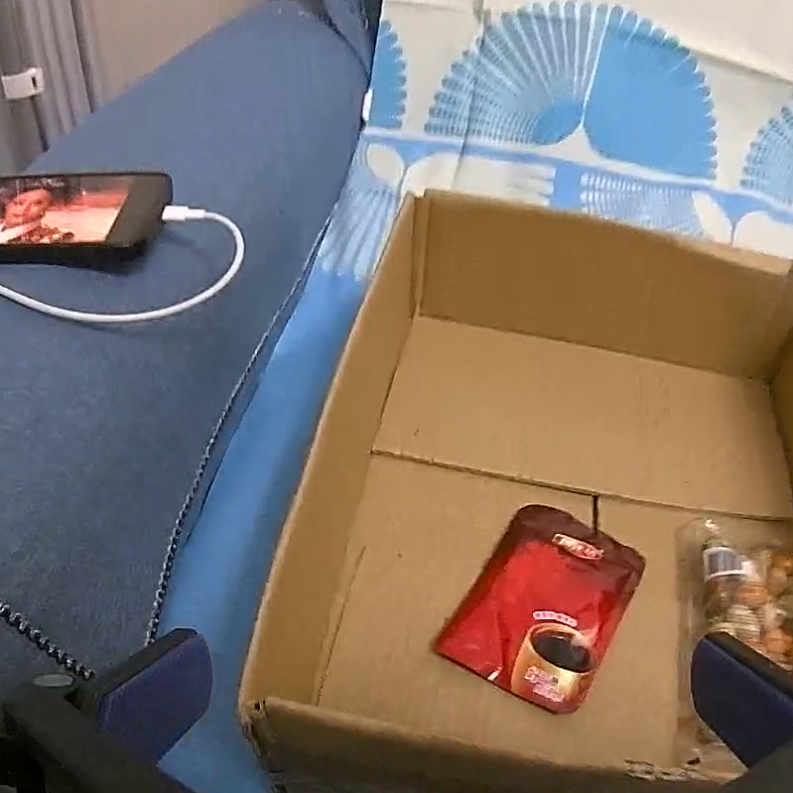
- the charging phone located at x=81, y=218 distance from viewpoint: 34.2 cm
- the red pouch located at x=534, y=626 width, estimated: 7.5 cm
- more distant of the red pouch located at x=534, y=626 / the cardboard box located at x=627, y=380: The cardboard box
